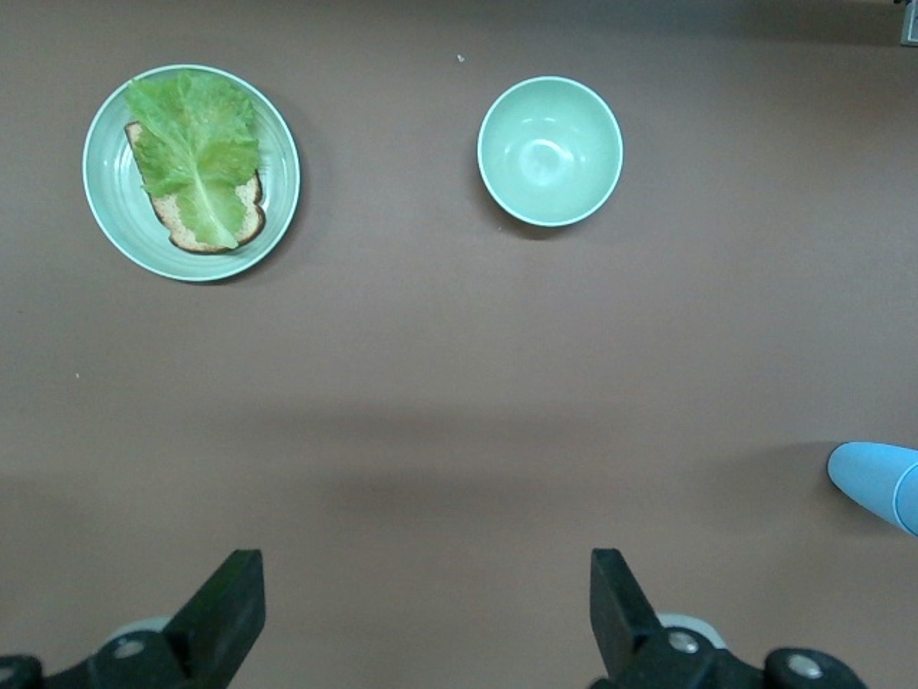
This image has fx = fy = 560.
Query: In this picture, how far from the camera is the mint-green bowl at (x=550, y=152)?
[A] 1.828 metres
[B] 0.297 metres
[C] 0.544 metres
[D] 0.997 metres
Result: C
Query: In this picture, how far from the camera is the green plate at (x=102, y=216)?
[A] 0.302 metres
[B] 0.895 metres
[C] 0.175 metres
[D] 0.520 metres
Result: D
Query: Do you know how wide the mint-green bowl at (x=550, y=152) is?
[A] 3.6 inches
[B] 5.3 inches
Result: B
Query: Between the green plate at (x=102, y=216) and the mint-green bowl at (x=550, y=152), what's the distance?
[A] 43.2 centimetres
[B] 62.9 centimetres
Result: A
